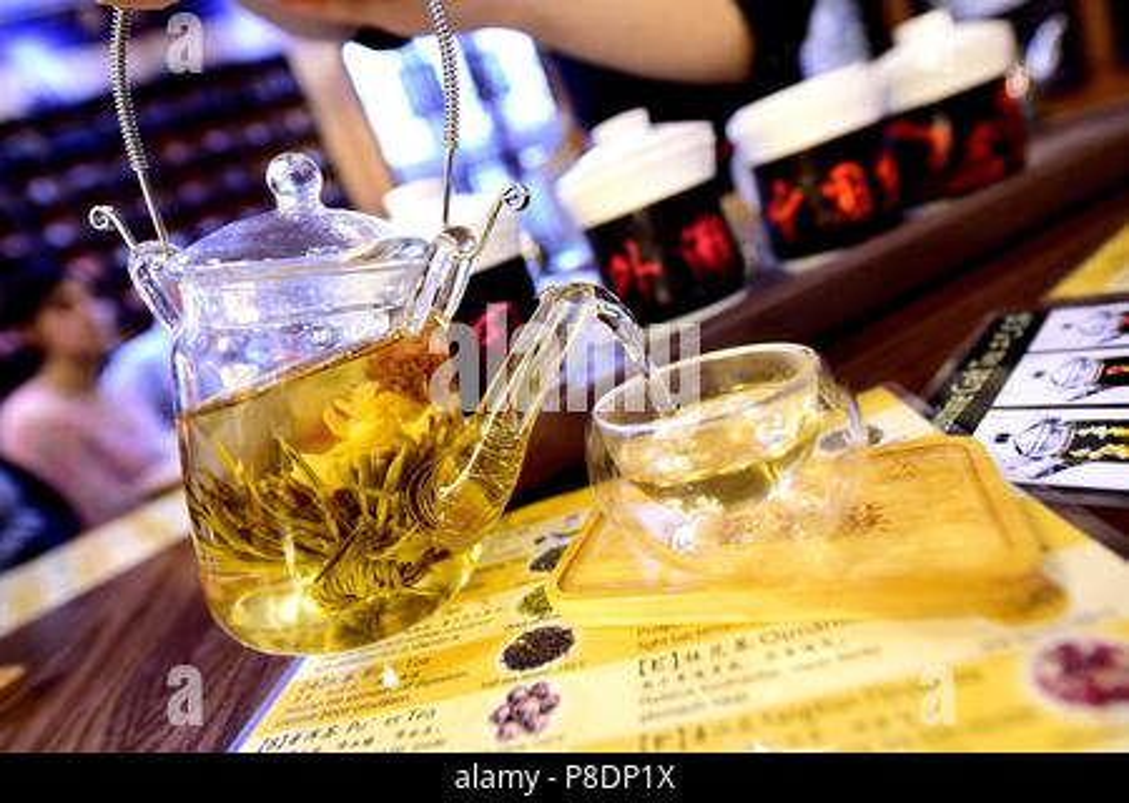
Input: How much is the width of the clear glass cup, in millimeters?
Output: Maybe 77 mm.
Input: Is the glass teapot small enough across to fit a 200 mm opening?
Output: yes
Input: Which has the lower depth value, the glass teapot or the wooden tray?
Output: The closer one is the wooden tray.
